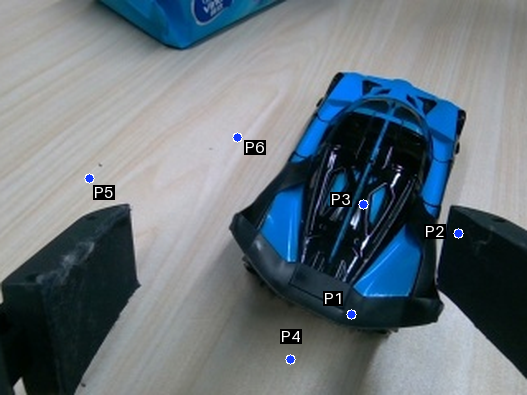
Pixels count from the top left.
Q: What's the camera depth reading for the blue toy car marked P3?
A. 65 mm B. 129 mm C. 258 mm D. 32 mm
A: B. 129 mm
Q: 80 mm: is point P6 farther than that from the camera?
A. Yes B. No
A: A. Yes
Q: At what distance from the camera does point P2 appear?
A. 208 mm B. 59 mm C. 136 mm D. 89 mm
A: D. 89 mm
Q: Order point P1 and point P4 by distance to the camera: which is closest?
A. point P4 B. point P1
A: B. point P1
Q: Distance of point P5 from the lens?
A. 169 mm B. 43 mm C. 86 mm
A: A. 169 mm
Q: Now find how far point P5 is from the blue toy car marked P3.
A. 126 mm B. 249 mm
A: A. 126 mm
